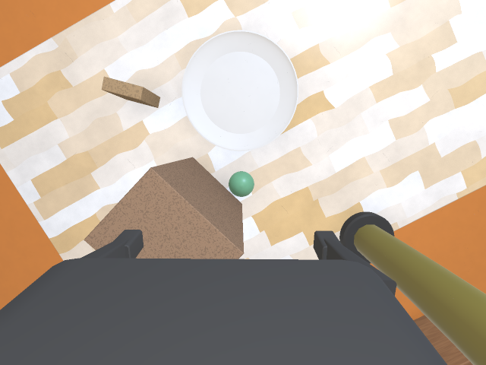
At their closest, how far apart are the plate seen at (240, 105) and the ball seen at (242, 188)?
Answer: 34 millimeters
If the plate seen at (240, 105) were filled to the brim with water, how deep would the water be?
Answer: 10 millimeters
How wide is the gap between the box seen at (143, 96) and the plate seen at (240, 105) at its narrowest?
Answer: 39 millimeters
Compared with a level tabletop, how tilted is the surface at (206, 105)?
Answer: 1 degree
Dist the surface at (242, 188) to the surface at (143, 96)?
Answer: 198 millimeters
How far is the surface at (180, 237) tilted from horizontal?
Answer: 0 degrees
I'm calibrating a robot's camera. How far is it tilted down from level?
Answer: 82 degrees
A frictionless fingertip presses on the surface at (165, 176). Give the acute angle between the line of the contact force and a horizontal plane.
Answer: 1 degree
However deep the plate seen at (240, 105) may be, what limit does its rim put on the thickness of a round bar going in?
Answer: 186 millimeters
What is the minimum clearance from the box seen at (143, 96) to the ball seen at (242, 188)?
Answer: 167 millimeters
